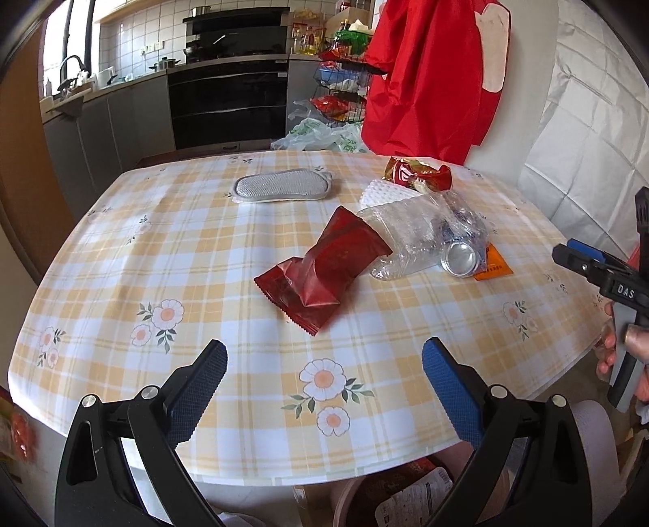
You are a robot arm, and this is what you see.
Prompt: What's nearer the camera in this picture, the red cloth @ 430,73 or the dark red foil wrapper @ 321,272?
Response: The dark red foil wrapper, I think.

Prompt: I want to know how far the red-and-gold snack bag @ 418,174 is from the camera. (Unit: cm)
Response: I'd estimate 34.2cm.

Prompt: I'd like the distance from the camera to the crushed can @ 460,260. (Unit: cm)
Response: The depth is 28.7cm.

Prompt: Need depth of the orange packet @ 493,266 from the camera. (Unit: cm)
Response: I'd estimate 29.3cm.

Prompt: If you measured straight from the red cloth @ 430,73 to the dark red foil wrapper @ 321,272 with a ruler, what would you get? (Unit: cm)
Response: I get 55.1cm.

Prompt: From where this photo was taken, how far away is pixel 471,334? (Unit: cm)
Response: About 23.8cm from the camera.

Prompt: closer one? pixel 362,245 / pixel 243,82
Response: Pixel 362,245.

